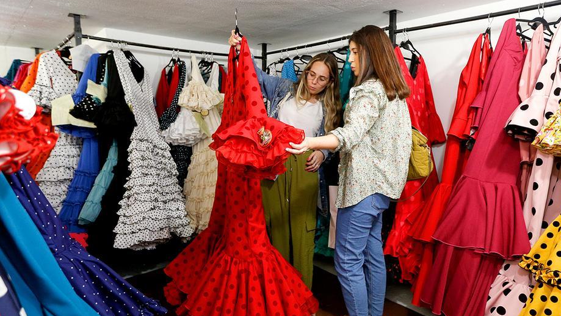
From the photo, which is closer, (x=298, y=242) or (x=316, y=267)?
(x=298, y=242)

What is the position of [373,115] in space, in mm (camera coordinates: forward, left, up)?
(1595, -403, 183)

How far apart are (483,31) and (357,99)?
119 cm

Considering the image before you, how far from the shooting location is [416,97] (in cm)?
223

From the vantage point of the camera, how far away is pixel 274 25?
287 cm

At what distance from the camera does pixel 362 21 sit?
2.67 meters

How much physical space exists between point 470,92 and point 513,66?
23 cm

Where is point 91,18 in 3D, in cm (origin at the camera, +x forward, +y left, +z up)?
(275, 132, 98)

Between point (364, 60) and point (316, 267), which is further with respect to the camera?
point (316, 267)

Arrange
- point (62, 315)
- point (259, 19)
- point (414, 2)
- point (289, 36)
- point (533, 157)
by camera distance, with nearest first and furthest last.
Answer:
point (62, 315)
point (533, 157)
point (414, 2)
point (259, 19)
point (289, 36)

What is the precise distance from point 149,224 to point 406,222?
1569mm

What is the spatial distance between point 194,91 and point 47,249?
2.08m

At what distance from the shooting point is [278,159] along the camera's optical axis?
1.45 m

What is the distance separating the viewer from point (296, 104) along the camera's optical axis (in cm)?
236

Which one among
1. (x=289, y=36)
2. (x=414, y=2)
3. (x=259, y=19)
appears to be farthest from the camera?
(x=289, y=36)

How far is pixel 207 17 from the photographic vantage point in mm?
2676

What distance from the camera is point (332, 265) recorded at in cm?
295

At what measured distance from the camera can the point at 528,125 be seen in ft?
5.15

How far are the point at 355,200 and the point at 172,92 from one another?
1888mm

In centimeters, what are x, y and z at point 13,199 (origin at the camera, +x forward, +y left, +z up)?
(78, 52, -8)

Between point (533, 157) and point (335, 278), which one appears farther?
point (335, 278)

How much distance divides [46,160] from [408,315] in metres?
2.40

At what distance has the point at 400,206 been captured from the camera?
2242 mm
